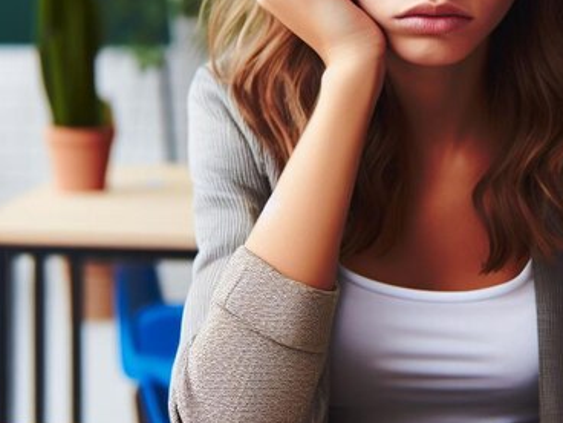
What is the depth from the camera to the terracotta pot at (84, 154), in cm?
239.3
